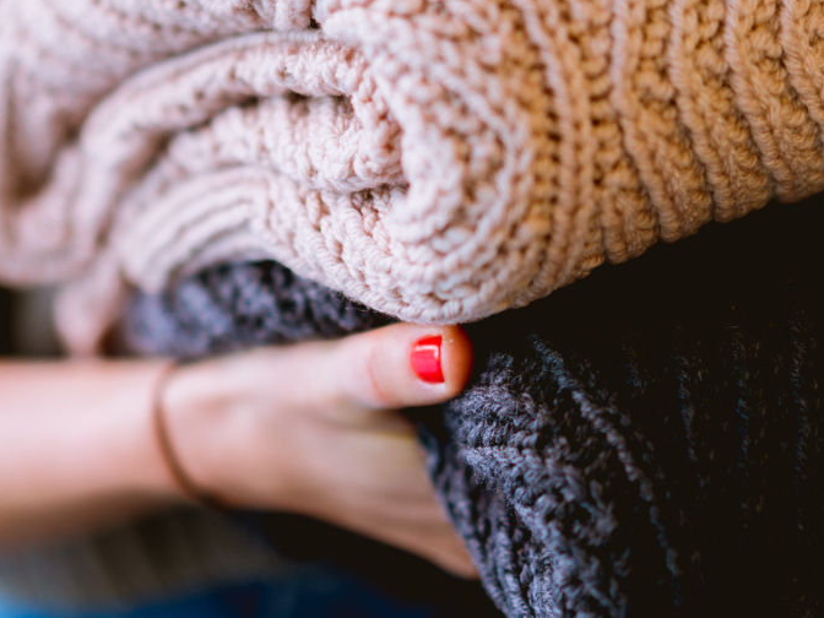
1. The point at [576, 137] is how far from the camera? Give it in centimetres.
Approx. 27.5 cm.
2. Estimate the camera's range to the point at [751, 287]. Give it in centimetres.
Approx. 32.4 cm.
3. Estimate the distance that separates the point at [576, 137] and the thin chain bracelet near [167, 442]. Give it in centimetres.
Approx. 24.8 cm.
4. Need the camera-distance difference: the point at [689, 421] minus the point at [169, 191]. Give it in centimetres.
Approx. -9.3 cm.
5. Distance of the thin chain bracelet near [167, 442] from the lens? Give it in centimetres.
Approx. 46.7 cm.
